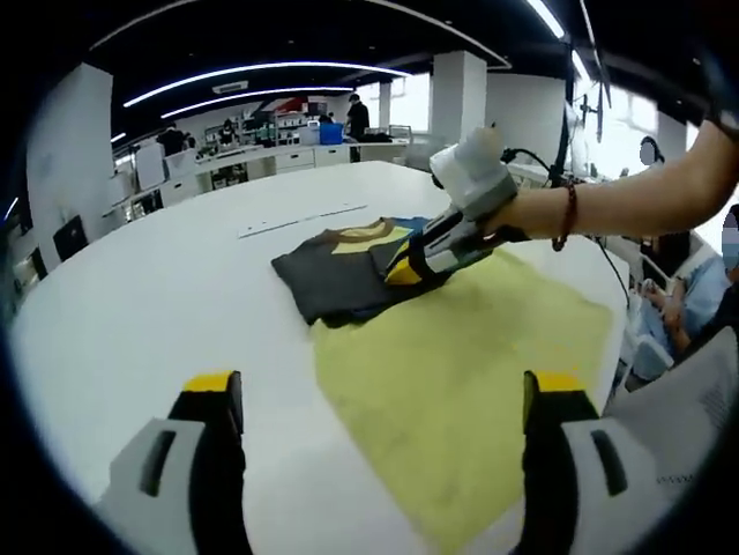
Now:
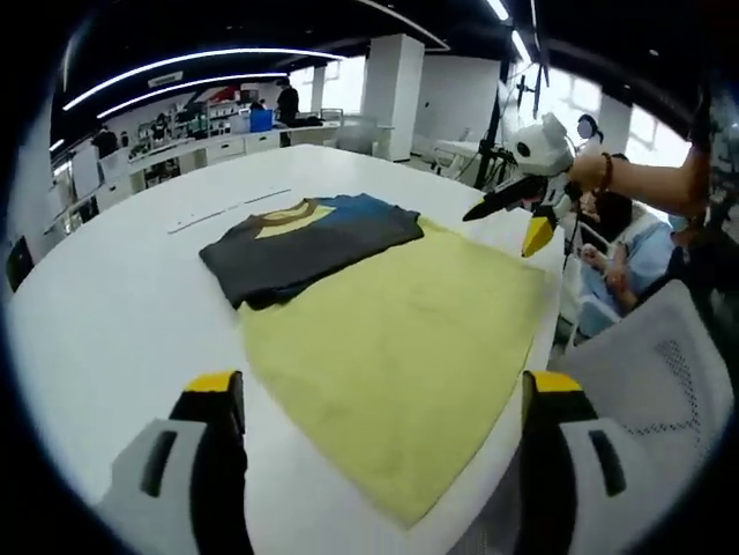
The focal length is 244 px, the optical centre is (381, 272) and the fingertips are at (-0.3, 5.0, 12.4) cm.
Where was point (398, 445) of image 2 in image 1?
[453, 477]
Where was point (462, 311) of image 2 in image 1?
[530, 346]
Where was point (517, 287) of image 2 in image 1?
[584, 323]
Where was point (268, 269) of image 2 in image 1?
[344, 288]
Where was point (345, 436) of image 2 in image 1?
[405, 466]
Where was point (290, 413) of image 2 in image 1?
[355, 439]
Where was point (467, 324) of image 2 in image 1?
[534, 359]
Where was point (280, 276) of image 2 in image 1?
[356, 297]
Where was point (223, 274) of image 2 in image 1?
[297, 287]
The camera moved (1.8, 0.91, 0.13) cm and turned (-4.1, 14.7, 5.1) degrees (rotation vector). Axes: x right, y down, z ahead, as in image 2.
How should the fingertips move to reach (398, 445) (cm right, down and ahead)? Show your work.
Same point in image 1: (453, 477)
Lens distortion: too large to triangulate
Depth by eye: about 13.5 cm
Right of the camera: about 1.2 cm
Down from the camera: about 11.7 cm
From the fingertips = (right, down, depth) - fingertips = (1.2, 11.7, 13.5) - (-0.3, 5.0, 12.4) = (1.5, 6.7, 1.1) cm
Between the fingers? no
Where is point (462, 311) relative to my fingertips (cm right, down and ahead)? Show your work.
Same point in image 1: (530, 346)
Lens distortion: too large to triangulate
Depth by eye: about 24.7 cm
Right of the camera: about 8.6 cm
Down from the camera: about 4.1 cm
From the fingertips = (right, down, depth) - fingertips = (8.6, 4.1, 24.7) - (-0.3, 5.0, 12.4) = (8.9, -0.9, 12.3) cm
Between the fingers? no
